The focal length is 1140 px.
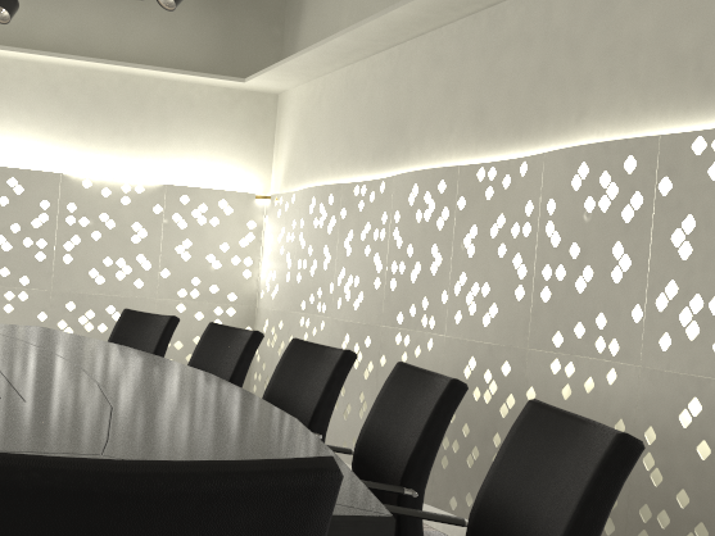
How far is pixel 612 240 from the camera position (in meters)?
3.45

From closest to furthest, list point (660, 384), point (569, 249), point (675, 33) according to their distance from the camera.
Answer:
1. point (660, 384)
2. point (675, 33)
3. point (569, 249)

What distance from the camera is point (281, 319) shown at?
6.12 m

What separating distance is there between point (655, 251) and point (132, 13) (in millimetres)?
4044

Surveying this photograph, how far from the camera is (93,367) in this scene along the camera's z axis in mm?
2808

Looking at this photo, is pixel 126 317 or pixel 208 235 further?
pixel 208 235

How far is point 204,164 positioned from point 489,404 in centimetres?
310

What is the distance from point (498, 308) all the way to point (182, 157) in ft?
10.00

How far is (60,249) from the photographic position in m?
6.15

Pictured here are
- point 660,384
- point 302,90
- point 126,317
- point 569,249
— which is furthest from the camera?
point 302,90

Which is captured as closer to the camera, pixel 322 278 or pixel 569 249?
pixel 569 249

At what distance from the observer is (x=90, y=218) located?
621cm

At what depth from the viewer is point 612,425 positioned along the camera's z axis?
339cm

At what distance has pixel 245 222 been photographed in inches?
258

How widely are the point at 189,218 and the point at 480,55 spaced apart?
8.11 feet

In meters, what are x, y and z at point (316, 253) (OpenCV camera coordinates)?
(-0.21, -0.07, 5.75)

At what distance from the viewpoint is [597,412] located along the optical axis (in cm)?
347

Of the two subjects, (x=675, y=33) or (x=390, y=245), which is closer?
(x=675, y=33)

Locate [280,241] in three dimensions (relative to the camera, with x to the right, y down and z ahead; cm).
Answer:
(-43, -15, 630)

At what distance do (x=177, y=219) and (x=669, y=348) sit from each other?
390cm

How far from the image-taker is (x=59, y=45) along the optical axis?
6.27 m

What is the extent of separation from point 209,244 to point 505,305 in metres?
2.85

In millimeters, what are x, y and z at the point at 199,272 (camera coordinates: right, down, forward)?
(-903, 25, 6460)
